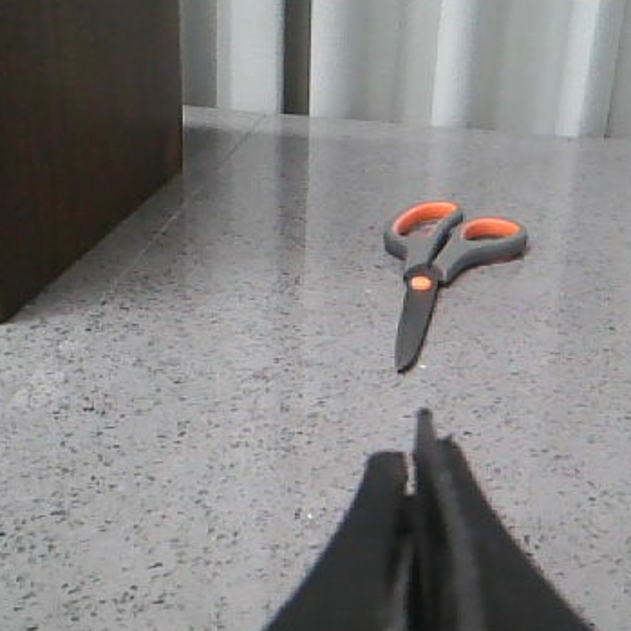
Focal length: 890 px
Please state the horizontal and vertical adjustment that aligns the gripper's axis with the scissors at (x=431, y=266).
Go 0.9 cm to the right and 8.7 cm down.
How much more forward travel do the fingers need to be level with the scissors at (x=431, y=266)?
It's 33.2 cm.
